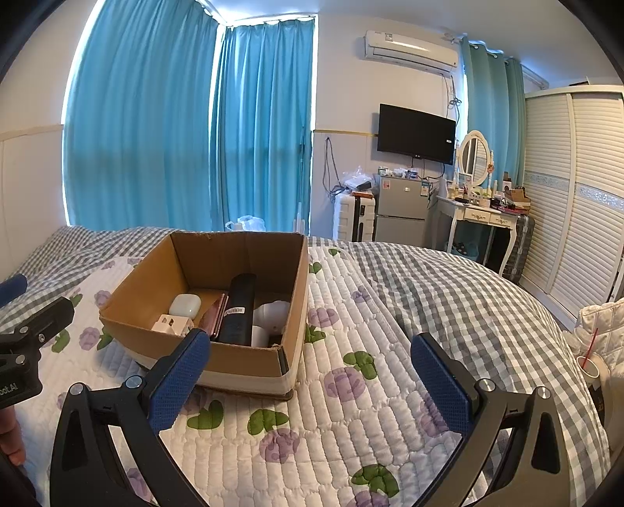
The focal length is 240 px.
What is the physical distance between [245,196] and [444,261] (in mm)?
2027

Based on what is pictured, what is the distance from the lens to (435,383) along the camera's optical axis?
0.073 m

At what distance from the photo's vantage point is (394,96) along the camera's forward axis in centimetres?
163.5

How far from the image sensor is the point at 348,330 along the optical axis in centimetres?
30.3

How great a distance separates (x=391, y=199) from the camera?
164.3 centimetres

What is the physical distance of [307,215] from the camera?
2.182 metres

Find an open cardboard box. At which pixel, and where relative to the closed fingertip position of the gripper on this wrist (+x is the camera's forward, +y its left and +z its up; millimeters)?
[139, 291], offset (123, 225, -2)

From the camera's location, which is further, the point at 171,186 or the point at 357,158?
the point at 357,158

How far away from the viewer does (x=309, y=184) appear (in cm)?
207.2

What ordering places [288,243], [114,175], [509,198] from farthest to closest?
[509,198] → [114,175] → [288,243]

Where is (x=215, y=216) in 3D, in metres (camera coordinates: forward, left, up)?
(2.130, 0.917, 0.429)

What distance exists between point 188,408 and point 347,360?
0.630 ft

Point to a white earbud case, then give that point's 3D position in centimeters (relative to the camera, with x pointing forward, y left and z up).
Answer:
(185, 305), at (31.9, 18.7, -6.5)

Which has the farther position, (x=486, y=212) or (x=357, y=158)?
(x=357, y=158)

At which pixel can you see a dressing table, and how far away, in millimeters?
(484, 218), 1522 millimeters

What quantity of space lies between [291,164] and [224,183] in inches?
26.07

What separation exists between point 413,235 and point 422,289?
5.096 feet

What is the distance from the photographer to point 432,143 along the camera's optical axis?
1.709 metres

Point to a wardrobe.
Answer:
(577,195)

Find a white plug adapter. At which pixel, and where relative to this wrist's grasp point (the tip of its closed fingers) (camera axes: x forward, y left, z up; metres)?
(172, 324), offset (0.154, 0.193, -0.049)

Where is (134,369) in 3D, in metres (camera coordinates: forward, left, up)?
(0.231, 0.234, -0.142)

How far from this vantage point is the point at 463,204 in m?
1.512

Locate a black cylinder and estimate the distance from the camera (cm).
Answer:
(238, 308), 27.7 cm
